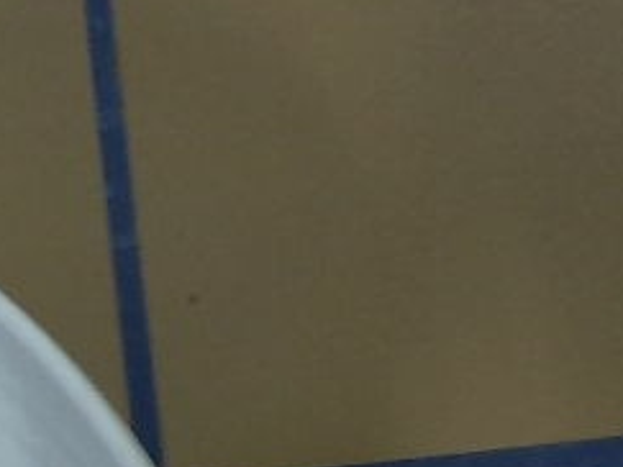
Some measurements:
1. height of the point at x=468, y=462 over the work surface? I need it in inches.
0.0 in
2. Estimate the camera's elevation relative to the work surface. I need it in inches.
11.9 in
